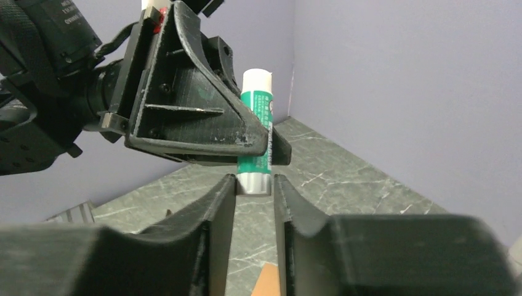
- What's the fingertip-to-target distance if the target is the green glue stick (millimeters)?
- 10mm.
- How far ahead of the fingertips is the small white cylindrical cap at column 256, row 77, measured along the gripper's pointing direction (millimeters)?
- 51mm.
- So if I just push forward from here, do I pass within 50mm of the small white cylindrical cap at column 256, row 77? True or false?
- True.
